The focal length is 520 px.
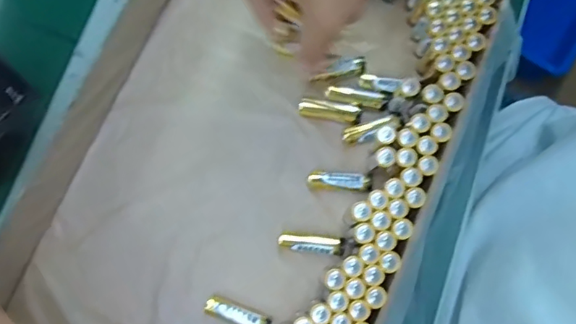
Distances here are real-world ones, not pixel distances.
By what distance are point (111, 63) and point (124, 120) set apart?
0.146ft

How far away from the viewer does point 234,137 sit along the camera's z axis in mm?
398

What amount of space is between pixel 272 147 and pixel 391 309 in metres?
0.148

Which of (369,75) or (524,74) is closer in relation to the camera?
(369,75)

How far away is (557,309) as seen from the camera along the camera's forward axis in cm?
28.2

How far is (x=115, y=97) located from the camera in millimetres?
411

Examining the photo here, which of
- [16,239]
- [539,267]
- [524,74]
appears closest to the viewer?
[539,267]

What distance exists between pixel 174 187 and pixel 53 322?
129mm

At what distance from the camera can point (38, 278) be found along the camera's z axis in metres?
0.383

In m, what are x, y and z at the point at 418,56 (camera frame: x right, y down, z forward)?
(0.106, -0.085, 0.419)

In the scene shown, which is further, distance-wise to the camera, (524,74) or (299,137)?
(524,74)

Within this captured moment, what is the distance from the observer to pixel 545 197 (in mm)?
353

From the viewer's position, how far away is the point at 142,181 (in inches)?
15.26

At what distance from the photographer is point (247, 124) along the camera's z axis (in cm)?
40.2

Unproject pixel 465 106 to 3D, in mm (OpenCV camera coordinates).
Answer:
(125, -39, 365)

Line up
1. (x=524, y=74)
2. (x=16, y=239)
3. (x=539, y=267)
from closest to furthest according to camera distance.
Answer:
1. (x=539, y=267)
2. (x=16, y=239)
3. (x=524, y=74)

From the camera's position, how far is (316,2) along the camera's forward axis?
30.4 cm

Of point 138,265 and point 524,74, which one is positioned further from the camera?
point 524,74

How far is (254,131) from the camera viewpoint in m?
0.401

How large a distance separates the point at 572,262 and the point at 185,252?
0.840ft

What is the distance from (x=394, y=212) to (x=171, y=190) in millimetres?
165

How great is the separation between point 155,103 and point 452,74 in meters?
0.222

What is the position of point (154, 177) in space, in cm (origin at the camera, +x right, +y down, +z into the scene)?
(-10.0, 1.2, 38.9)
